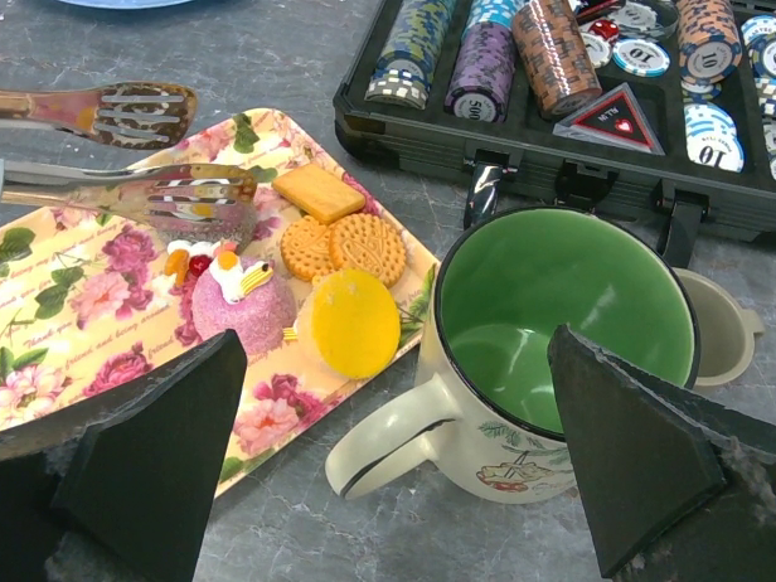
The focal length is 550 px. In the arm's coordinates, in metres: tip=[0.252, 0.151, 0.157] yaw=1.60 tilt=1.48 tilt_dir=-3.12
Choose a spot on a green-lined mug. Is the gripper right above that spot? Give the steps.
Green-lined mug: pixel (547, 267)
Where the gripper would land: (389, 413)
Error right in the image ≈ 0.074 m
Error up in the image ≈ 0.079 m
Image right, in the arm's axes = (cos(yaw), sin(yaw)) = (cos(1.60), sin(1.60)) = (-0.029, 1.000)
Image up, in the arm's axes = (-sin(yaw), cos(yaw)) = (-1.000, -0.029)
Move = error right · image right + error up · image up = 0.074 · (-0.029, 1.000) + 0.079 · (-1.000, -0.029) = (-0.081, 0.072) m
New position = tip + move = (0.252, 0.151) + (-0.081, 0.072) = (0.171, 0.223) m
Length of the move = √((-0.081)² + 0.072²) = 0.108 m
Lined up (within 0.02 m)? 0.108 ≥ 0.02, so no
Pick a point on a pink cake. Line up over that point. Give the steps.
Pink cake: pixel (261, 316)
Where the gripper would land: (389, 413)
Error right in the image ≈ -0.065 m
Error up in the image ≈ 0.072 m
Image right, in the arm's axes = (cos(yaw), sin(yaw)) = (cos(1.60), sin(1.60)) = (-0.029, 1.000)
Image up, in the arm's axes = (-sin(yaw), cos(yaw)) = (-1.000, -0.029)
Move = error right · image right + error up · image up = -0.065 · (-0.029, 1.000) + 0.072 · (-1.000, -0.029) = (-0.070, -0.067) m
New position = tip + move = (0.252, 0.151) + (-0.070, -0.067) = (0.182, 0.084) m
Length of the move = √((-0.070)² + (-0.067)²) = 0.097 m
Lined up before the move (within 0.02 m)? 0.097 ≥ 0.02, so no
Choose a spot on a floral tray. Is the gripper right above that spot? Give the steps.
Floral tray: pixel (32, 320)
Where the gripper would land: (389, 413)
Error right in the image ≈ -0.199 m
Error up in the image ≈ 0.081 m
Image right, in the arm's axes = (cos(yaw), sin(yaw)) = (cos(1.60), sin(1.60)) = (-0.029, 1.000)
Image up, in the arm's axes = (-sin(yaw), cos(yaw)) = (-1.000, -0.029)
Move = error right · image right + error up · image up = -0.199 · (-0.029, 1.000) + 0.081 · (-1.000, -0.029) = (-0.075, -0.201) m
New position = tip + move = (0.252, 0.151) + (-0.075, -0.201) = (0.177, -0.050) m
Length of the move = √((-0.075)² + (-0.201)²) = 0.215 m
Lined up (within 0.02 m)? 0.215 ≥ 0.02, so no
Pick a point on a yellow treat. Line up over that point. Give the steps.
Yellow treat: pixel (316, 192)
Where the gripper would land: (389, 413)
Error right in the image ≈ -0.045 m
Error up in the image ≈ 0.168 m
Image right, in the arm's axes = (cos(yaw), sin(yaw)) = (cos(1.60), sin(1.60)) = (-0.029, 1.000)
Image up, in the arm's axes = (-sin(yaw), cos(yaw)) = (-1.000, -0.029)
Move = error right · image right + error up · image up = -0.045 · (-0.029, 1.000) + 0.168 · (-1.000, -0.029) = (-0.167, -0.050) m
New position = tip + move = (0.252, 0.151) + (-0.167, -0.050) = (0.085, 0.101) m
Length of the move = √((-0.167)² + (-0.050)²) = 0.174 m
Lined up before the move (within 0.02 m)? 0.174 ≥ 0.02, so no
